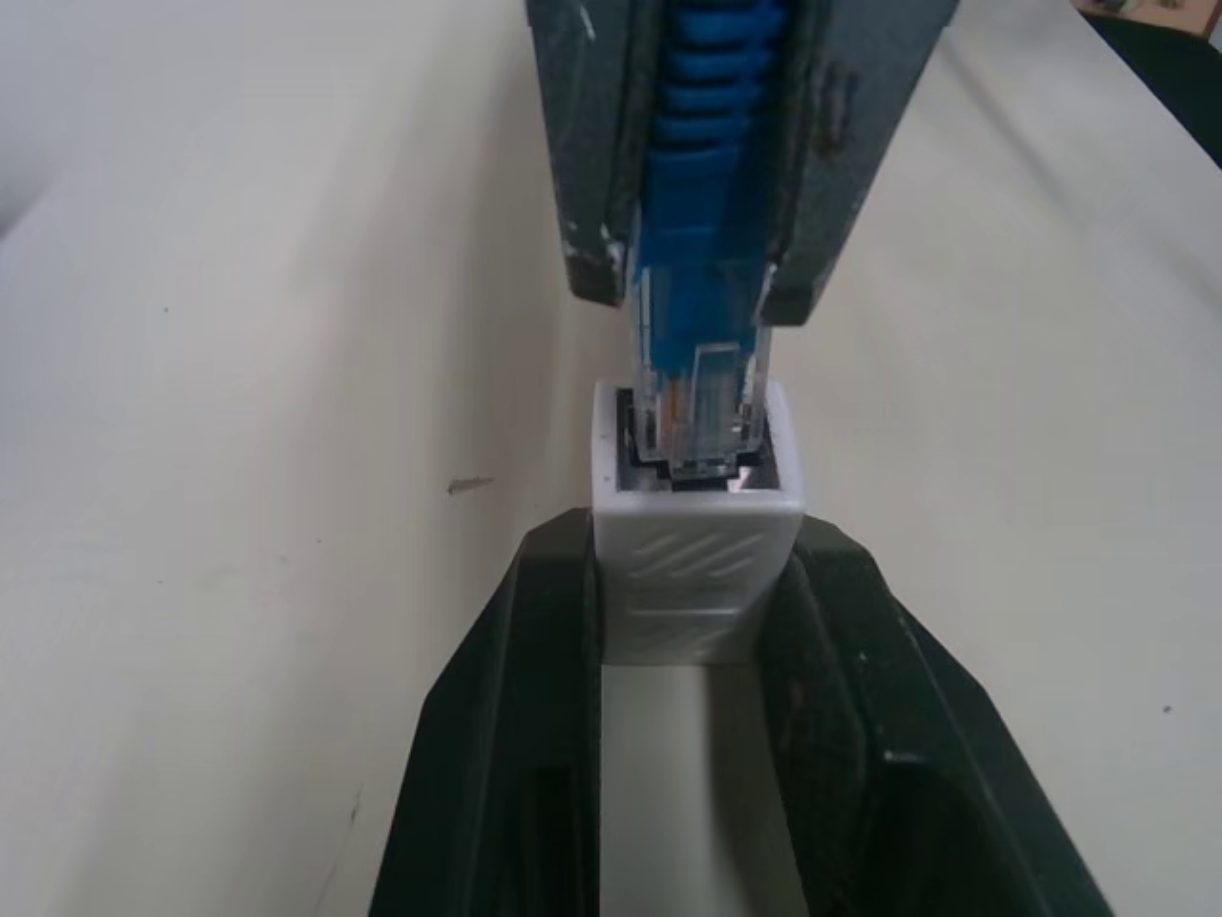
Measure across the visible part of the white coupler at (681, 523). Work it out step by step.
Actual span ≈ 2.0 cm
Edge pixels: (593, 525), (801, 522)
Apparent span = √((801 − 593)² + (525 − 522)²) = 208 px
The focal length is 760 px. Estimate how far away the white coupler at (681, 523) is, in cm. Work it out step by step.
Depth = focal length × actual span / apparent span = 760 × 2.0 / 208 = 7.3 cm
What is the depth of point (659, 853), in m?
0.082
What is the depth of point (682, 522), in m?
0.072
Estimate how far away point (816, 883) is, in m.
0.068
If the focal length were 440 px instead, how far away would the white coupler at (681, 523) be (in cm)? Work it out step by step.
Depth = focal length × actual span / apparent span = 440 × 2.0 / 208 = 4.2 cm
